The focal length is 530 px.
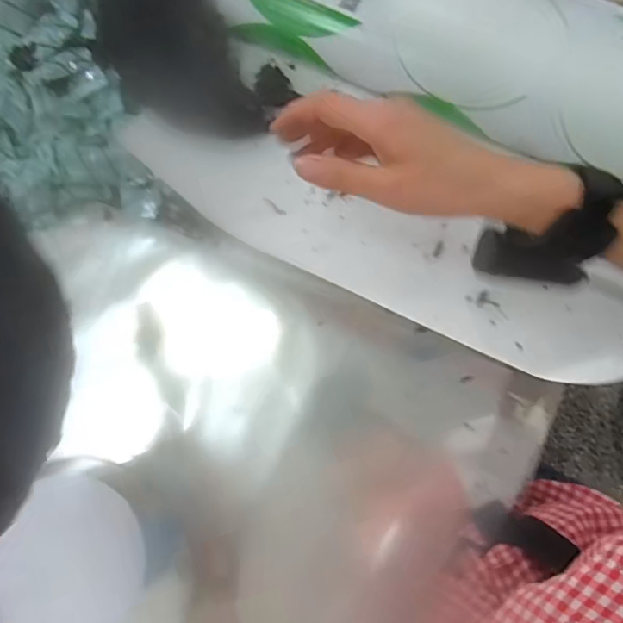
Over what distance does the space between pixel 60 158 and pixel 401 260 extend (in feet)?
1.06

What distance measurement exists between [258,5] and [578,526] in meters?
0.52

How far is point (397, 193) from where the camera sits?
0.976 feet

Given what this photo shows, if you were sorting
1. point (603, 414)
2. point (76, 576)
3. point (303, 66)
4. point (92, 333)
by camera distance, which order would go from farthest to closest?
1. point (603, 414)
2. point (303, 66)
3. point (92, 333)
4. point (76, 576)

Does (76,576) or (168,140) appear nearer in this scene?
(76,576)

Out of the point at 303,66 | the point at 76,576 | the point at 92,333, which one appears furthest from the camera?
the point at 303,66

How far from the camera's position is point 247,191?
1.565 feet

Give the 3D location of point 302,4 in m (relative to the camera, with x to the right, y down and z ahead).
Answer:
(-0.009, -0.279, 0.472)

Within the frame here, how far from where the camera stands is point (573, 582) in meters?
0.26

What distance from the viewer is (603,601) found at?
0.795 ft

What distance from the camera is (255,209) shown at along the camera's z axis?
1.564 ft

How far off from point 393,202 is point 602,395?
99.9 cm

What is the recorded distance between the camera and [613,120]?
1.515 feet

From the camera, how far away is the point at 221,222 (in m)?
0.47

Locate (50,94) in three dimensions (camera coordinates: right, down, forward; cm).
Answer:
(-22.5, -18.8, 45.1)

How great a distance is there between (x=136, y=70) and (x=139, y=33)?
0.03m

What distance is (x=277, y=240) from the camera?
47.6 centimetres

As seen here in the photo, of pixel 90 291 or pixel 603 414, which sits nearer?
pixel 90 291

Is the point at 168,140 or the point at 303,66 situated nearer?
the point at 168,140

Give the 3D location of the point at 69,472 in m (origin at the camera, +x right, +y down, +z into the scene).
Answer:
(-0.184, 0.122, 0.406)

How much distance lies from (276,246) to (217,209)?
0.203 ft

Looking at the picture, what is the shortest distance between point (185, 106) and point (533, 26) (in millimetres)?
326

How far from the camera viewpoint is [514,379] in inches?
18.65
